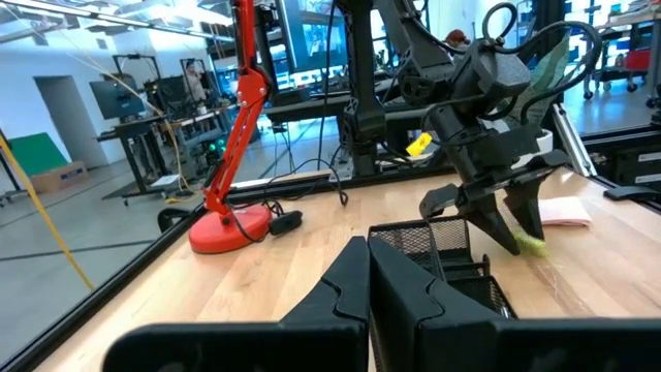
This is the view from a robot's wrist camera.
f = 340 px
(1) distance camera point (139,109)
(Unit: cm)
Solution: 373.3
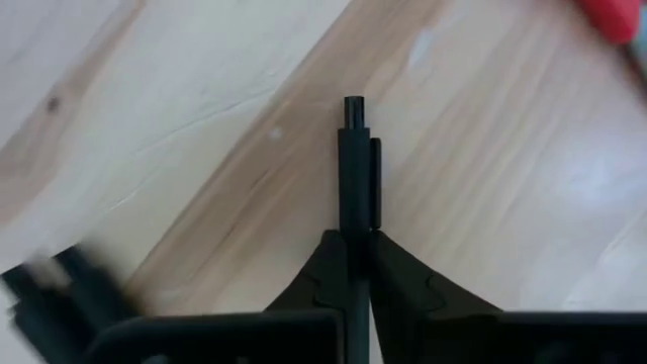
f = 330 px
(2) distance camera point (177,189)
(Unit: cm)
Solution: 8.9
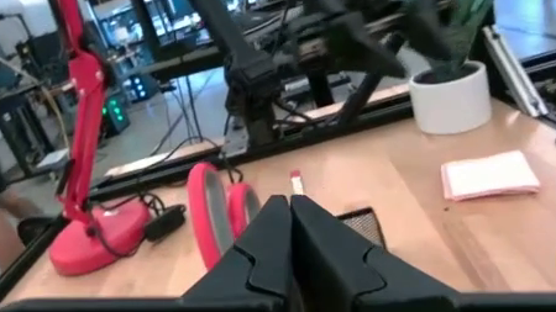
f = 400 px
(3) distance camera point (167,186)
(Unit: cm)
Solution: 67.6
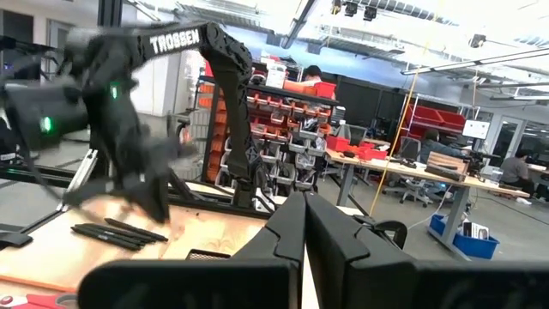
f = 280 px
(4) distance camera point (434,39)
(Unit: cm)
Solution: 439.3
